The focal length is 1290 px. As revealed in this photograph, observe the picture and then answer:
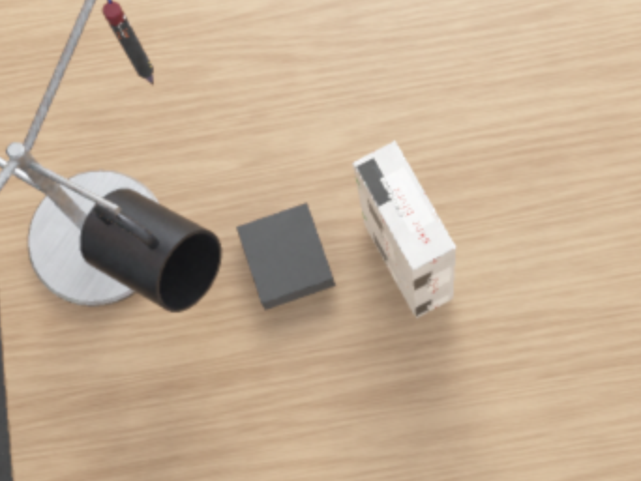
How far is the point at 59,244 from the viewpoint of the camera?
119.0cm

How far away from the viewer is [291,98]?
1.223 m

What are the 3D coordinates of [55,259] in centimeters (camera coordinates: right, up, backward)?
(-24.1, -1.7, -118.6)

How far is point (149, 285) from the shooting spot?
1003 millimetres

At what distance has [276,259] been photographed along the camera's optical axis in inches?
45.39

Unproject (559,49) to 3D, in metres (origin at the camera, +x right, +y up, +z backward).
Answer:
(0.227, 0.182, -1.213)

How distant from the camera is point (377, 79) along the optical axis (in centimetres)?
122.1

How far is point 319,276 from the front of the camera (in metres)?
1.146

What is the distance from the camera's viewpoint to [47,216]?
119.8cm

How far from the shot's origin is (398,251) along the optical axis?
1016 mm

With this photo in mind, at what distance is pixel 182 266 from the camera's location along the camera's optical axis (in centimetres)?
106.7

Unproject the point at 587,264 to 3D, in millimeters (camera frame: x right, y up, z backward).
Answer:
(241, -22, -1157)
